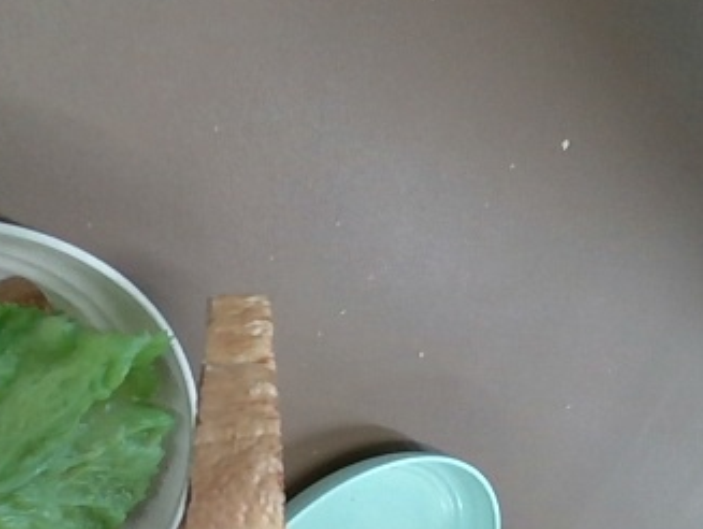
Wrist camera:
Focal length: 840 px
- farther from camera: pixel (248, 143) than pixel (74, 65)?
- yes
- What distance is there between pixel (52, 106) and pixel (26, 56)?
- 0.7 in
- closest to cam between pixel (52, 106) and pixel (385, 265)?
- pixel (52, 106)
